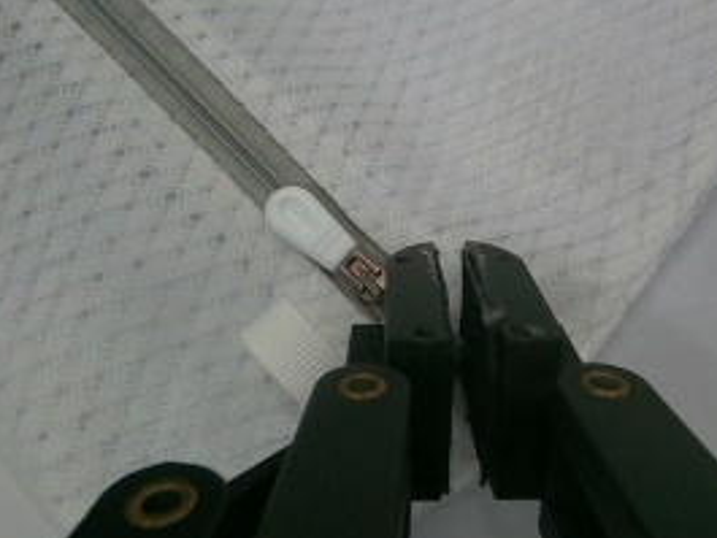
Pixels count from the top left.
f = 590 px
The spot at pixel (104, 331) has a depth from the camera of 115 mm.
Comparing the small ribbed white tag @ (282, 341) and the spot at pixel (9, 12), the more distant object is the spot at pixel (9, 12).
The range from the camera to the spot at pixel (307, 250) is 107 mm.
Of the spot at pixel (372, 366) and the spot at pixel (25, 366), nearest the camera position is the spot at pixel (372, 366).
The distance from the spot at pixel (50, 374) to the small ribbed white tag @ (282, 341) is 46 mm.
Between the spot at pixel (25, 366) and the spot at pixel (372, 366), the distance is 79 mm.
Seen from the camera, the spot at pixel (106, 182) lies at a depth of 131 mm.
